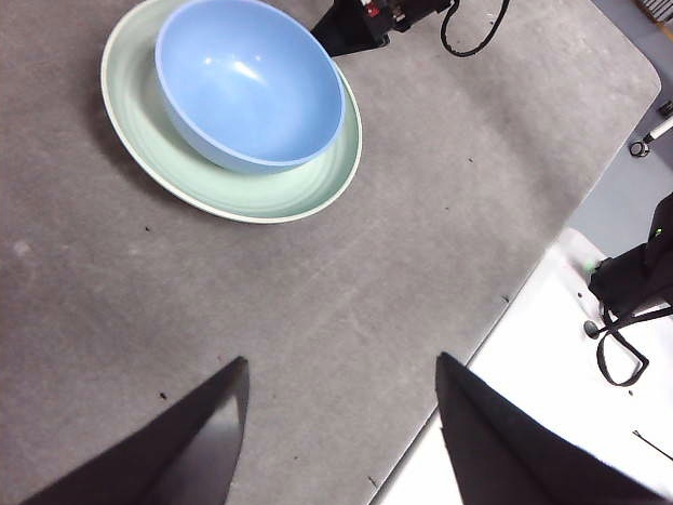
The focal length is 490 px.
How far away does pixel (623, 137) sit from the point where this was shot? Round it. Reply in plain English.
27 inches, roughly.
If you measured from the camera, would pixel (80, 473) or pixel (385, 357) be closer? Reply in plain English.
Pixel (80, 473) is closest.
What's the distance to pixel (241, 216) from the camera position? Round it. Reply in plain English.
Estimated at 14 inches.
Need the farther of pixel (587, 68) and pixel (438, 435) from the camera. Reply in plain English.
The farther one is pixel (587, 68).
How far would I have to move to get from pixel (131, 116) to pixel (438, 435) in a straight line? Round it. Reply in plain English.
approx 14 inches
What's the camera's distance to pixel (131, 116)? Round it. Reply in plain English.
It's 15 inches away.
